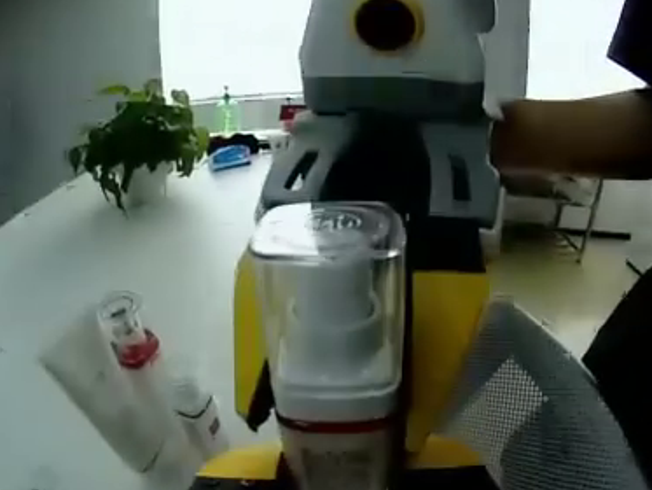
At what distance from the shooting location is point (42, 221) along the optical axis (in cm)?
88.3

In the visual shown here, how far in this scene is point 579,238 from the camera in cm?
237.1

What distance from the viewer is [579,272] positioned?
199.8 centimetres

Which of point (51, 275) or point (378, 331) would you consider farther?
point (51, 275)

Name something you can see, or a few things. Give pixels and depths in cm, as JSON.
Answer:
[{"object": "potted plant", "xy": [144, 139], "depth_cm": 81.4}, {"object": "tube", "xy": [117, 392], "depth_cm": 23.1}, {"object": "small white bottle", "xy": [193, 413], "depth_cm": 25.7}]

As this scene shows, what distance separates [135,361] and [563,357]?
0.32 meters

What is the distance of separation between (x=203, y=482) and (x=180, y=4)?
2670mm

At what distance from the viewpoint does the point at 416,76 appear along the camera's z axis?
0.448ft

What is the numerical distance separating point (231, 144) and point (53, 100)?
200.2 centimetres

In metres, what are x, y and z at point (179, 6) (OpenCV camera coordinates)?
(-0.967, -1.605, 1.947)

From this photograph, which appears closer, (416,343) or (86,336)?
(416,343)

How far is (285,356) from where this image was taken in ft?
0.22

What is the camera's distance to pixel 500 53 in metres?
1.94

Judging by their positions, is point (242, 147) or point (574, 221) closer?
point (242, 147)

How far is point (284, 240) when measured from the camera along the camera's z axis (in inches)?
2.64

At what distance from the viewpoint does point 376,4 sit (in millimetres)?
124

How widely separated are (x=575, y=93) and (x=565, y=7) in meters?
0.64

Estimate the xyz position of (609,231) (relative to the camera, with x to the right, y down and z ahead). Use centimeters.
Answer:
(230.1, -14.8, 236.3)
